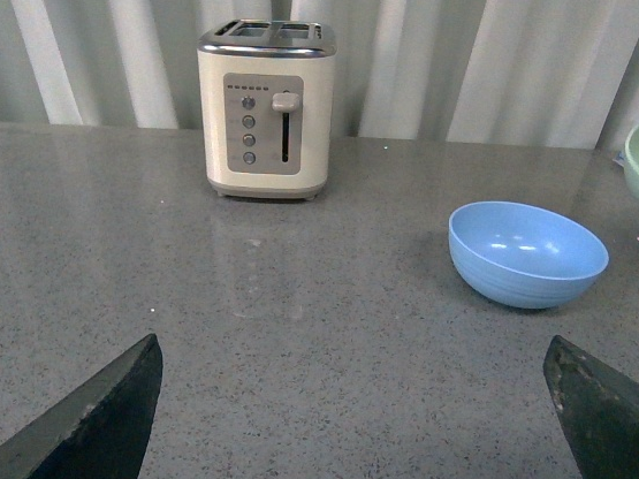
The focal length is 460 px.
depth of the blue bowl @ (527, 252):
18.1 inches
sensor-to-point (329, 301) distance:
15.9 inches
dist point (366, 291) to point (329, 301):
1.5 inches
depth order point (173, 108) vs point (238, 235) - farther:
Point (173, 108)
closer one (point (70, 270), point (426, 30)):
Point (70, 270)
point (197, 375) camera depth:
12.6 inches
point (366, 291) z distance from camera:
16.5 inches
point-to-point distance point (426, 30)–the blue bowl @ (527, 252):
16.5 inches
